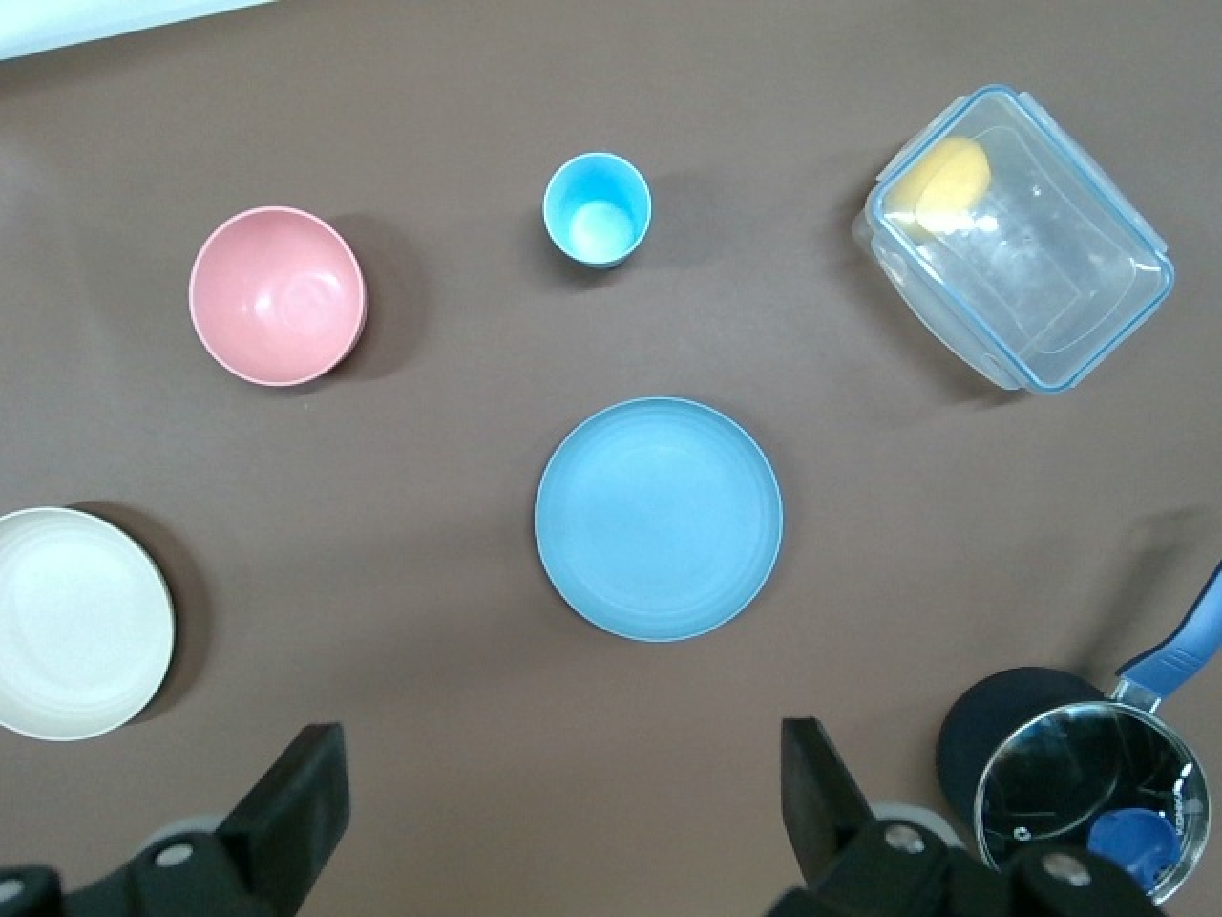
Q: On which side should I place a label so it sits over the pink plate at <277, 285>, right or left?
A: left
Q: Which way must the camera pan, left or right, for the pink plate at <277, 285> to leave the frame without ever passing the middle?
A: right
